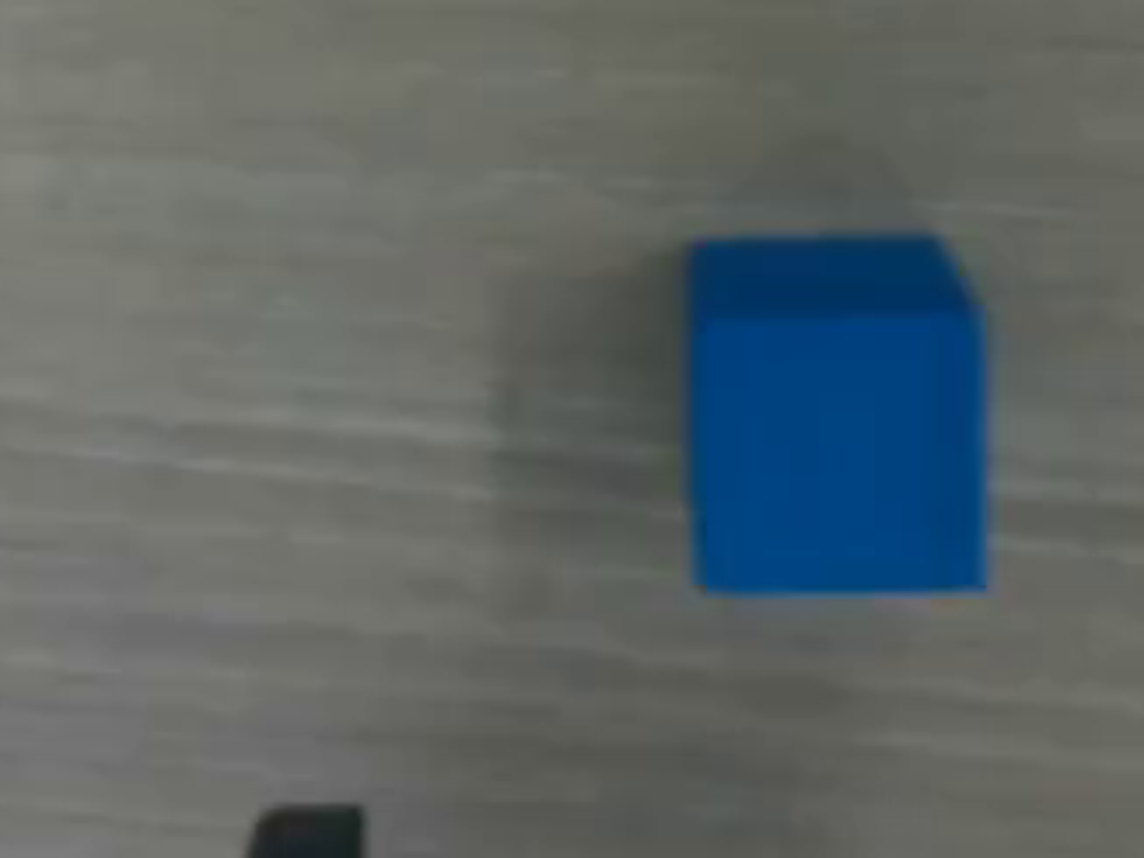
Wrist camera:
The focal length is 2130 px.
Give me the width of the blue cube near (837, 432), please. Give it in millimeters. 25
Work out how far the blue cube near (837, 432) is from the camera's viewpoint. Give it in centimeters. 18.3
